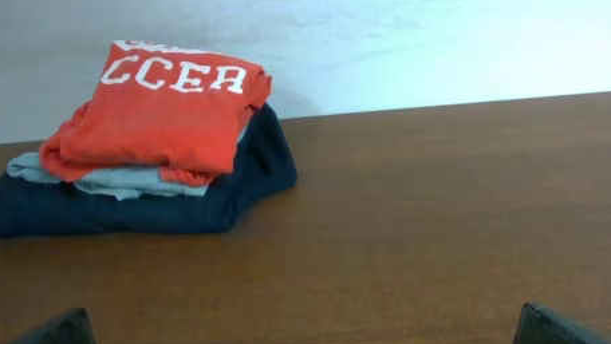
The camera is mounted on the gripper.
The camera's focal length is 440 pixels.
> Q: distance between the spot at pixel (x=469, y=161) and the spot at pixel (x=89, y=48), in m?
Somewhere around 0.512 m.
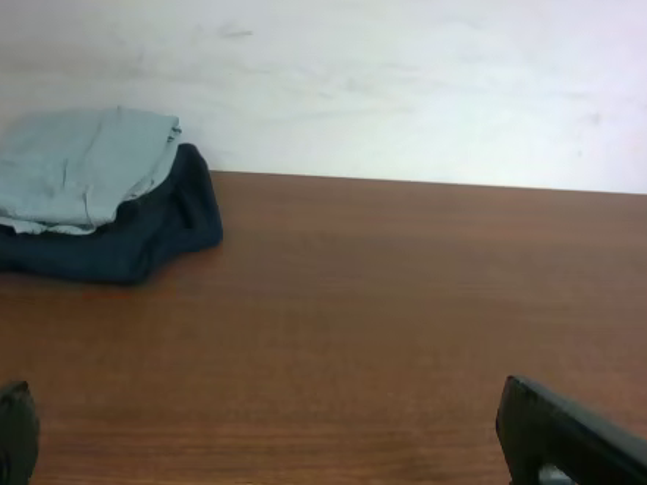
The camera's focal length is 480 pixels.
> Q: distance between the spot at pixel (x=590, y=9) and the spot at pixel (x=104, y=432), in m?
Somewhere around 0.634 m.
